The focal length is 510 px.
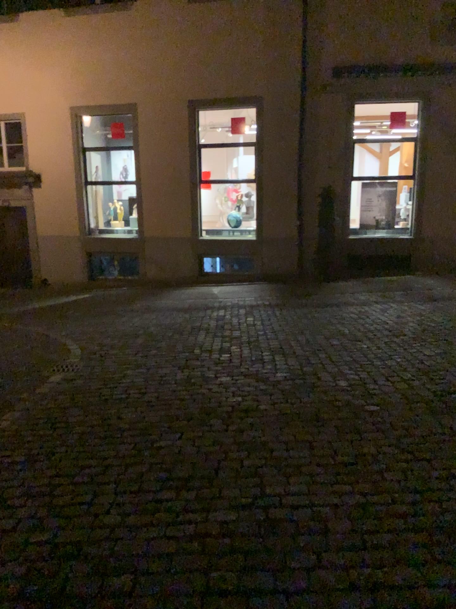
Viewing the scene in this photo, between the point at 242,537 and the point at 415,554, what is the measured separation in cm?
80

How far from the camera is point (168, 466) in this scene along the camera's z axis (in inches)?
131

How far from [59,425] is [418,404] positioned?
9.53 ft

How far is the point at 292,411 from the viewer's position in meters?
4.15

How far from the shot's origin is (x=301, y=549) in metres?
2.39

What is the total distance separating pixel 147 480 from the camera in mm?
3145

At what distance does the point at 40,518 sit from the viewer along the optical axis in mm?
2775

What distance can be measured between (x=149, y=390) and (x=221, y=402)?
0.81m

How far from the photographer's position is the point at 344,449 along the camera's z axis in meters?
3.41

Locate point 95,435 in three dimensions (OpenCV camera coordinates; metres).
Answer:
(-1.01, 1.05, 3.89)

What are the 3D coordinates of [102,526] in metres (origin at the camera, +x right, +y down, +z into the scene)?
(-0.66, 1.20, 2.67)

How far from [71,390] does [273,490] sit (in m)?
2.73

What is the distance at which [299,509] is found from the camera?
2.73 m

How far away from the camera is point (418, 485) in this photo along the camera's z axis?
2.90 metres

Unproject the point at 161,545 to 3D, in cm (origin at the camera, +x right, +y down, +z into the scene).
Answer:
(-32, 121, 249)

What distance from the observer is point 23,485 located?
3.16 meters
